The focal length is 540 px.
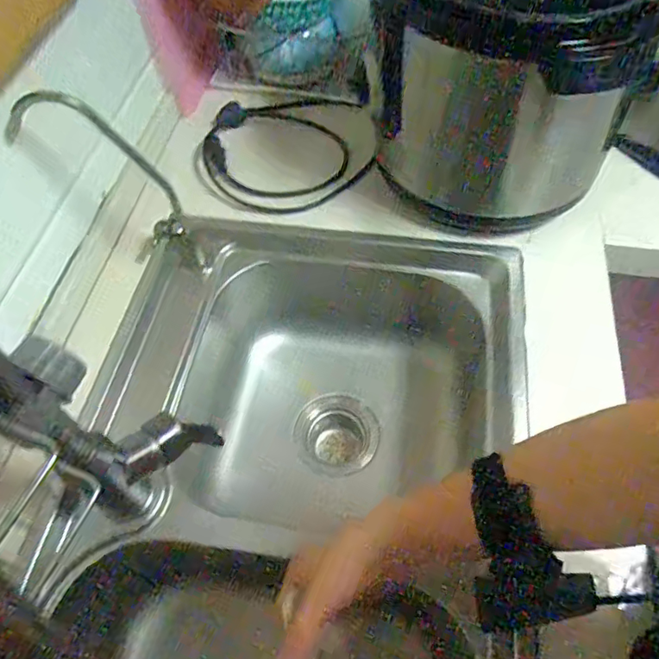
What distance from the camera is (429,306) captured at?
65.4 cm

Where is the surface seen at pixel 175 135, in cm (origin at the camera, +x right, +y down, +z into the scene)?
(-24.3, -30.6, 85.2)

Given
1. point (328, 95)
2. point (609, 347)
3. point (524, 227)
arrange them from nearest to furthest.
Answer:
1. point (524, 227)
2. point (609, 347)
3. point (328, 95)

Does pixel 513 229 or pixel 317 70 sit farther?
pixel 317 70

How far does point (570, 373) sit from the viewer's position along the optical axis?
2.374 ft

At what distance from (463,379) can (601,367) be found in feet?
0.652

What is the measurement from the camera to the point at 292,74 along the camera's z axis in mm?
775

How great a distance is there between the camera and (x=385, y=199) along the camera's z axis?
66.0cm

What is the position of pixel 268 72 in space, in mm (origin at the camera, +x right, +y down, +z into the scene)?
(-88, -371, 778)

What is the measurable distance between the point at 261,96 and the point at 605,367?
24.66 inches

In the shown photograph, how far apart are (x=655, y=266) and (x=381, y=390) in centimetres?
36.1

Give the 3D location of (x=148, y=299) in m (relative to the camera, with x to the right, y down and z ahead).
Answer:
(-0.215, -0.035, 0.638)

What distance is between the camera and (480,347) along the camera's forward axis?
648mm

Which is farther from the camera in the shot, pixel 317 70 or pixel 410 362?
pixel 317 70

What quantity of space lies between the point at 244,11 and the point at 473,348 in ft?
1.749

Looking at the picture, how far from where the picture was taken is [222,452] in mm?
716

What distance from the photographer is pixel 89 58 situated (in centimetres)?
75.0

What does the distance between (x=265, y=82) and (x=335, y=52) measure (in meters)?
0.111

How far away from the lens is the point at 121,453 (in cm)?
43.6

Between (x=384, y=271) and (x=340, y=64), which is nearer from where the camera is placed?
(x=384, y=271)

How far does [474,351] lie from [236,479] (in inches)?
13.91

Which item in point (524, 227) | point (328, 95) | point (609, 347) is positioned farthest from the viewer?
point (328, 95)

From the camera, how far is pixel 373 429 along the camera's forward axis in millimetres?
720
